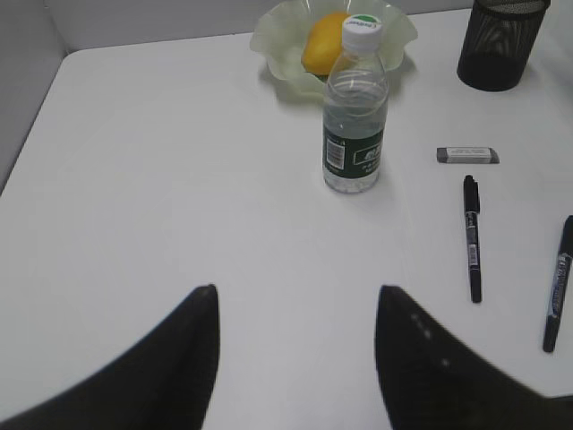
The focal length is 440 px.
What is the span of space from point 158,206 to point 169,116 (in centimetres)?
15.1

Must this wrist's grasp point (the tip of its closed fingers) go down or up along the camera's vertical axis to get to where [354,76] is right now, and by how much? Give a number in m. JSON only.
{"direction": "up", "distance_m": 0.137}

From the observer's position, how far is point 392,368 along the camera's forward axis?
0.103m

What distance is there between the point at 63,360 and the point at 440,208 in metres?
0.361

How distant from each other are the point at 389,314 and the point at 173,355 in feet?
0.164

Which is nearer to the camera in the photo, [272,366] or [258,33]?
[272,366]

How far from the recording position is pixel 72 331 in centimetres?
37.5

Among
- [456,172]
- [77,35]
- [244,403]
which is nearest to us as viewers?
[244,403]

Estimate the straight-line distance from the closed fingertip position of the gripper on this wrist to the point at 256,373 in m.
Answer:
0.244

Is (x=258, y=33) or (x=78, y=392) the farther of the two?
(x=258, y=33)

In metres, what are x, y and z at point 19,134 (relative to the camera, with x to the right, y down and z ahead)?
(-0.320, -0.078, 0.533)

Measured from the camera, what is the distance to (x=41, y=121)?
56.7 cm

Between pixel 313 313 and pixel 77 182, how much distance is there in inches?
11.99

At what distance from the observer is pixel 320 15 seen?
2.064ft

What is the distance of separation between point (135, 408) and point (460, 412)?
48mm

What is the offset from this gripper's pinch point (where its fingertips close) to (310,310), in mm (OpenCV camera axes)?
(17, 58, 253)

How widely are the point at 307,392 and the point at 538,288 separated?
0.212 meters

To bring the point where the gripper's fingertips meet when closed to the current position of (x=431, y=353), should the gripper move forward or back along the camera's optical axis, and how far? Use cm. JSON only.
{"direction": "back", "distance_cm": 3.6}

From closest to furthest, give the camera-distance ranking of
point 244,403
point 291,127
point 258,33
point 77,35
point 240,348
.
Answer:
point 244,403
point 240,348
point 291,127
point 258,33
point 77,35

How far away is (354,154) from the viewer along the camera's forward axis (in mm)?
409

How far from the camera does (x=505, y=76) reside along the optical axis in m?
0.533

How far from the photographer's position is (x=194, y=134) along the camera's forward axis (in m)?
0.534

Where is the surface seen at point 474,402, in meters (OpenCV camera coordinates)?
(0.029, 0.031, 0.068)

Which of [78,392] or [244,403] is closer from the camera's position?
[78,392]

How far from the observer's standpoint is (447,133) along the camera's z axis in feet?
1.654

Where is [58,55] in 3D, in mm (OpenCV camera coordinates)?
(-332, -210, 647)

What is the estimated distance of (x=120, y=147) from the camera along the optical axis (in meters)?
0.526
